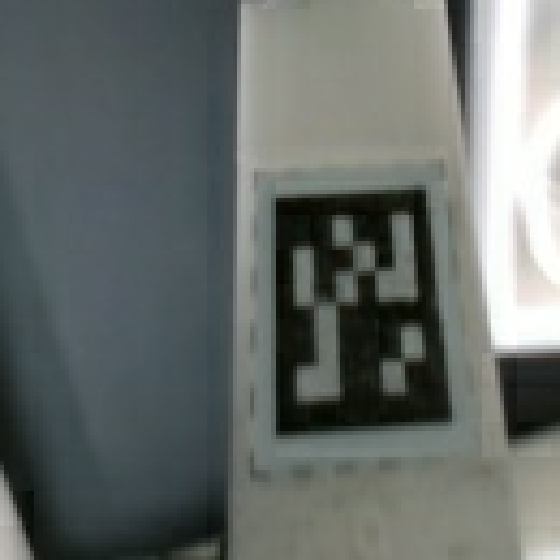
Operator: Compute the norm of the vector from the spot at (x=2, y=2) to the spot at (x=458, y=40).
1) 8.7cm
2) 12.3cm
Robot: 2
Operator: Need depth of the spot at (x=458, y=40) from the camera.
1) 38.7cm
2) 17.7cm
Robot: 2
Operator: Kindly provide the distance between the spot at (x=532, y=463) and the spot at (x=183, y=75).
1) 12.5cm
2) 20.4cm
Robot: 1
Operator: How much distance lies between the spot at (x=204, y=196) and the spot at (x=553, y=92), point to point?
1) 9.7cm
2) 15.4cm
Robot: 1
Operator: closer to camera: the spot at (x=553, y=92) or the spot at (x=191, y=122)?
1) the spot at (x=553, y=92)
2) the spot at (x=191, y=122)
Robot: 1
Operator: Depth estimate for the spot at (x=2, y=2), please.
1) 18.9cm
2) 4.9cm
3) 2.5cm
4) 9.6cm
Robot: 1
